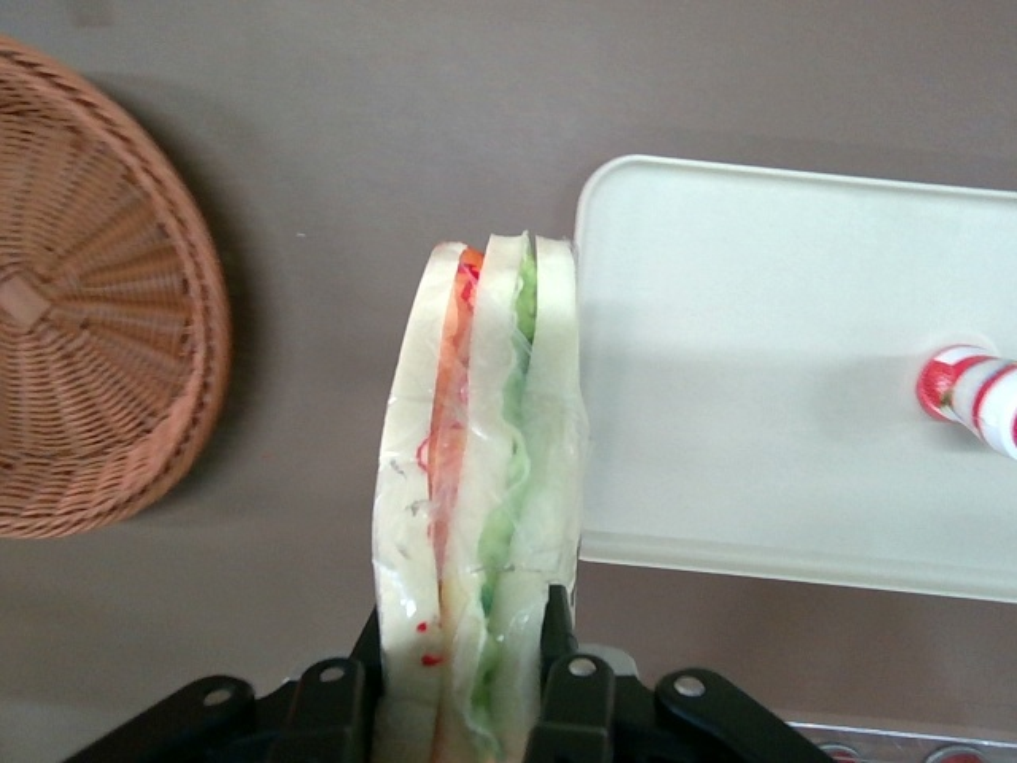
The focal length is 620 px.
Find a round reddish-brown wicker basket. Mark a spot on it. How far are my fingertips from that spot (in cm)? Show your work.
Where the fingertips would meet: pixel (467, 588), depth ≈ 16.3 cm
Round reddish-brown wicker basket: pixel (115, 317), depth ≈ 39.3 cm
Ahead = object depth − fingertip depth = 39.3 − 16.3 = 23.0 cm
Right of the fingertips ≈ -24.3 cm
Down from the fingertips ≈ -10.0 cm
Distance = √(ahead² + right² + down²) = √(23.0² + (-24.3)² + (-10.0)²) = 34.9 cm
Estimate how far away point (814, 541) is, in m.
0.42
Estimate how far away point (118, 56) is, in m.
0.36
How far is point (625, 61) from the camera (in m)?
0.35
